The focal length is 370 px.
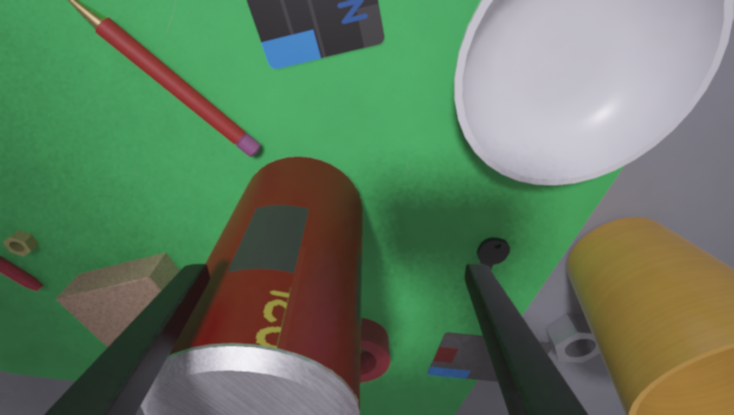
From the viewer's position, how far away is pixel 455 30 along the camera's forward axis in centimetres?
16.2

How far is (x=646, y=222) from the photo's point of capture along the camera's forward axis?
211 mm

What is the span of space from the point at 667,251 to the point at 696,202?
0.06m

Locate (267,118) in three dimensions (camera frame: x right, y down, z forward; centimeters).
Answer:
(-4.9, -4.4, 18.4)

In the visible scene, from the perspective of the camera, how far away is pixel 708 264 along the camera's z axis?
172 mm

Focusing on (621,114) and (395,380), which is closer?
(621,114)

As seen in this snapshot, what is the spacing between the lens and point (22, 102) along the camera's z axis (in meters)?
0.18

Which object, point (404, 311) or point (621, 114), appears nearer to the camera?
point (621, 114)

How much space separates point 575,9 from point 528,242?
12.8cm

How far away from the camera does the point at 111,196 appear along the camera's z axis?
209 mm

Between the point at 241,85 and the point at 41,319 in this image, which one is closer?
the point at 241,85

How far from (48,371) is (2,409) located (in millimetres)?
94

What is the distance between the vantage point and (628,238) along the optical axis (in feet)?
0.66

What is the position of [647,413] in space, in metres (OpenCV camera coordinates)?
(0.142, 0.104, 0.187)

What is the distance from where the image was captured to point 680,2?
0.469 ft

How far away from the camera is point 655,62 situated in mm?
159

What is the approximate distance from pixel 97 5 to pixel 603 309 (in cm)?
27.4

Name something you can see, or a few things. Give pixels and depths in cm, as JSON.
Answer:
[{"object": "pen", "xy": [166, 78], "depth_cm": 16.5}, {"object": "card", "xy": [465, 358], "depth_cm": 29.0}, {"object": "cup", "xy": [658, 317], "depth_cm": 16.1}, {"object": "box", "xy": [116, 294], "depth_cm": 22.0}, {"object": "key", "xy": [492, 251], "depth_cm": 22.7}, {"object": "can", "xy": [276, 303], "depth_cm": 10.9}]
